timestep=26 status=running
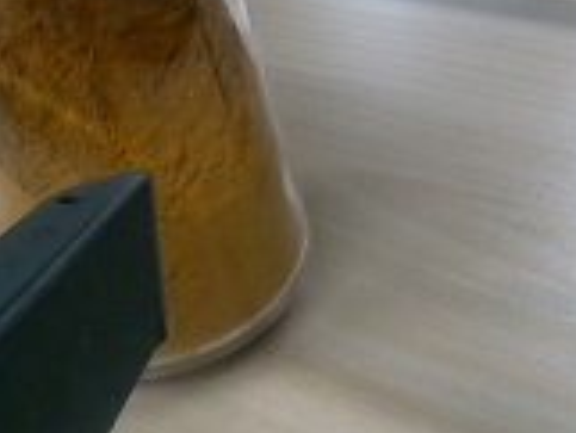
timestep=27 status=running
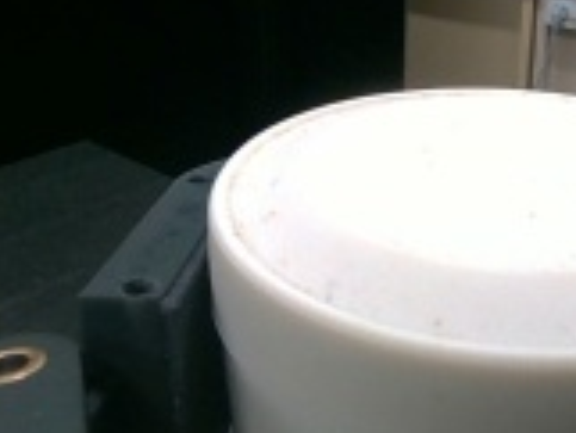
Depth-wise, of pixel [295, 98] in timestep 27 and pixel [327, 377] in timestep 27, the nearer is pixel [327, 377] in timestep 27.
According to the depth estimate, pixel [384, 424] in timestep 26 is 12.2 centimeters from the camera.
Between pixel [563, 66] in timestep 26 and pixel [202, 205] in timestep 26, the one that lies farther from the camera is pixel [563, 66] in timestep 26.
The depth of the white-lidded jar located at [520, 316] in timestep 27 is 6.1 centimeters.
